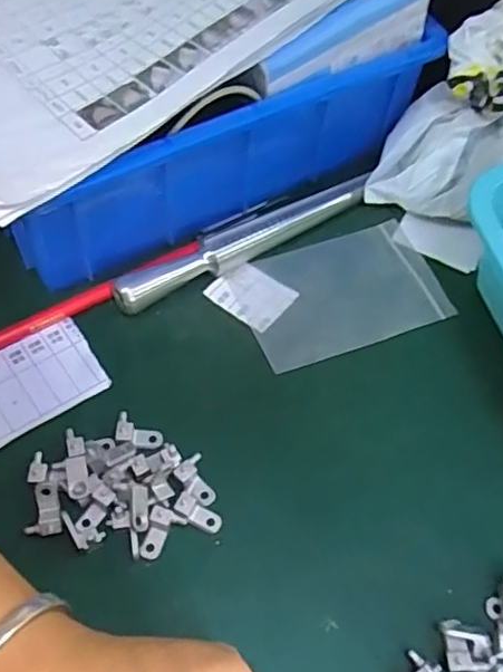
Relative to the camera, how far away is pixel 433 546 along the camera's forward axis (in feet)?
1.049

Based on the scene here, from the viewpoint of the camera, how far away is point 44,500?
1.005 ft

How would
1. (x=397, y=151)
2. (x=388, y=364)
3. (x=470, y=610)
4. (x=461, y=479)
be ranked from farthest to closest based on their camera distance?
(x=397, y=151) → (x=388, y=364) → (x=461, y=479) → (x=470, y=610)

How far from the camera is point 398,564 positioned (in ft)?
1.029

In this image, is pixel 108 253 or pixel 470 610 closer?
pixel 470 610

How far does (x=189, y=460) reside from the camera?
0.325m

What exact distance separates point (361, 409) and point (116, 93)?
0.703 feet

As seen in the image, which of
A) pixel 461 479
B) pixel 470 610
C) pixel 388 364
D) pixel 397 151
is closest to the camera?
pixel 470 610

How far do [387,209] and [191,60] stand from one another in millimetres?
162

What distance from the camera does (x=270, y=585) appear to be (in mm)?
305

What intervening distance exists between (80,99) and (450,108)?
224 mm

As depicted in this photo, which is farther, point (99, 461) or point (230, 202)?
point (230, 202)

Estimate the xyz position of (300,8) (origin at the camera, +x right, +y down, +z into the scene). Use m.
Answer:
(0.026, -0.175, 0.355)

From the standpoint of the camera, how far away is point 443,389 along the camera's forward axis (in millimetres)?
368

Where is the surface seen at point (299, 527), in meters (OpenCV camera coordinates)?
(0.024, 0.096, 0.321)

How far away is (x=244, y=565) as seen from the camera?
0.309 m

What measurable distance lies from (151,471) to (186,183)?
0.165 m

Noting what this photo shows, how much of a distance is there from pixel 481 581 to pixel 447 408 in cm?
9.4

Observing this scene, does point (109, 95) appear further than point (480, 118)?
No

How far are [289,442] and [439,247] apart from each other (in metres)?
0.172

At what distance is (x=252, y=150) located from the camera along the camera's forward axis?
0.383m

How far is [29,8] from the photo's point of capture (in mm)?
398

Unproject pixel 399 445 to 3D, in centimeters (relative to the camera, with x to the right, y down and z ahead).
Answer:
(8.0, 5.9, 34.9)
